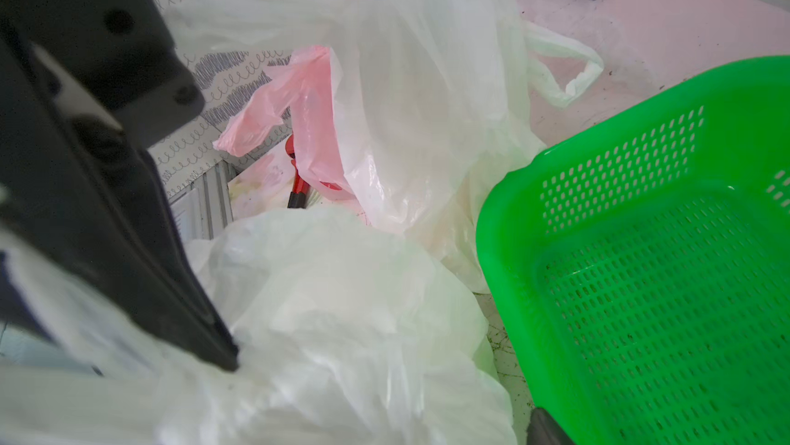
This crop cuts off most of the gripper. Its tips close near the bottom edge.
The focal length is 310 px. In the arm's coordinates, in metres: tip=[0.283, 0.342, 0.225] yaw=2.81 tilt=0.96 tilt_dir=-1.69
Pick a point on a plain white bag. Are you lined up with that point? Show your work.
Plain white bag: at (438, 68)
Where the gripper would land if lowered straight down: (494, 422)
Offset right in the image: about 0.003 m
Offset up in the image: about 0.172 m
Image right, in the arm's axes = (cos(yaw), sin(yaw)) = (cos(2.81), sin(2.81)) = (-0.946, 0.326)
Image up, in the arm's axes = (-sin(yaw), cos(yaw)) = (-0.326, -0.946)
Move = offset right * image right + offset up * image up = 0.003 * (-0.946, 0.326) + 0.172 * (-0.326, -0.946) = (-0.059, -0.162) m
Goal = tip + move = (0.283, 0.342) + (-0.059, -0.162) = (0.224, 0.180) m
Length of the move = sqrt((-0.059)^2 + (-0.162)^2) = 0.172 m
Lined up (within 0.02 m)? 0.172 >= 0.02, so no
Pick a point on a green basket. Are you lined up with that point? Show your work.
Green basket: at (673, 242)
Where the gripper would land if lowered straight down: (494, 422)
Offset right in the image: about 0.171 m
Offset up in the image: about 0.135 m
Image right, in the arm's axes = (cos(yaw), sin(yaw)) = (cos(2.81), sin(2.81)) = (-0.946, 0.326)
Image up, in the arm's axes = (-sin(yaw), cos(yaw)) = (-0.326, -0.946)
Move = offset right * image right + offset up * image up = 0.171 * (-0.946, 0.326) + 0.135 * (-0.326, -0.946) = (-0.206, -0.072) m
Goal = tip + move = (0.283, 0.342) + (-0.206, -0.072) = (0.077, 0.270) m
Length of the move = sqrt((-0.206)^2 + (-0.072)^2) = 0.218 m
Lined up (within 0.02 m)? 0.218 >= 0.02, so no
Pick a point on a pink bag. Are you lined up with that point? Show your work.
Pink bag: at (298, 87)
Where the gripper would land if lowered straight down: (494, 422)
Offset right in the image: about -0.144 m
Offset up in the image: about 0.262 m
Image right, in the arm's axes = (cos(yaw), sin(yaw)) = (cos(2.81), sin(2.81)) = (-0.946, 0.326)
Image up, in the arm's axes = (-sin(yaw), cos(yaw)) = (-0.326, -0.946)
Move = offset right * image right + offset up * image up = -0.144 * (-0.946, 0.326) + 0.262 * (-0.326, -0.946) = (0.051, -0.295) m
Goal = tip + move = (0.283, 0.342) + (0.051, -0.295) = (0.334, 0.047) m
Length of the move = sqrt(0.051^2 + (-0.295)^2) = 0.299 m
Lined up (within 0.02 m)? 0.299 >= 0.02, so no
